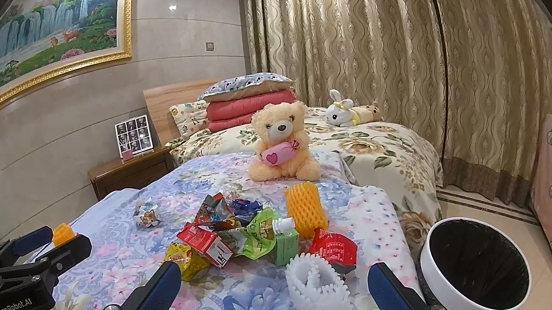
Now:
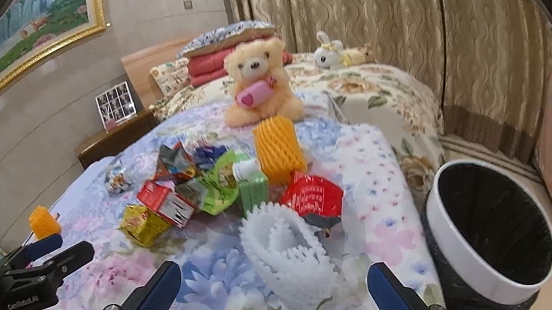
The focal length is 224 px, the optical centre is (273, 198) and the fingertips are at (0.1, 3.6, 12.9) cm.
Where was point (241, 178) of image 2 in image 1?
[279, 232]
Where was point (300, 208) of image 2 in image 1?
[327, 258]
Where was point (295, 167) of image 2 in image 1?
[320, 226]
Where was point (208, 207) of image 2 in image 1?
[247, 252]
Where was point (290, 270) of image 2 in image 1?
[323, 301]
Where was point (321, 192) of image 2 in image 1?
[342, 246]
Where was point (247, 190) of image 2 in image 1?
[282, 242]
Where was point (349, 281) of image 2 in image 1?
out of view
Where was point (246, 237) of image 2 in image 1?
[291, 278]
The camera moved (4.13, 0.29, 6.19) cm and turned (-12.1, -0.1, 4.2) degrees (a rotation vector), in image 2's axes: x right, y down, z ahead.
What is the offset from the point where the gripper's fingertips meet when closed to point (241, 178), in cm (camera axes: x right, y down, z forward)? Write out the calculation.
In image 1: (279, 232)
Lens distortion: small
With the camera's turn undone = (279, 232) rotated by (12.1, 0.1, -4.2) degrees = (280, 184)
Disparity in x = 280 - 241 = 39 px
Pixels from centre = 280 - 273 = 7 px
Depth = (focal length * move right - pixels from centre * move ahead) / disparity = (224 * 4.13 - 7 * 6.19) / 39 = (925.12 - 43.33) / 39 = 881.79 / 39 = 22.6 cm
Right of the camera = (x - centre x) * depth / focal length = (241 - 273) * 22.6 / 224 = -3.2 cm
Down from the camera = (y - centre y) * depth / focal length = (178 - 198) * 22.6 / 224 = -2.0 cm
Offset = (right, down, depth) - fingertips = (-3.2, -2.0, 22.6) - (0.1, 3.6, 12.9) = (-3.3, -5.6, 9.7) cm
Between the fingers? no
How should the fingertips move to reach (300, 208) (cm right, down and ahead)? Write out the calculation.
In image 1: (327, 258)
Lens distortion: too large to triangulate
Depth by eye ≈ 19.4 cm
Right of the camera = (x - centre x) * depth / focal length = (300 - 273) * 19.4 / 224 = 2.3 cm
Down from the camera = (y - centre y) * depth / focal length = (208 - 198) * 19.4 / 224 = 0.9 cm
Offset = (right, down, depth) - fingertips = (2.3, 0.9, 19.4) - (0.1, 3.6, 12.9) = (2.2, -2.7, 6.5) cm
Between the fingers? no
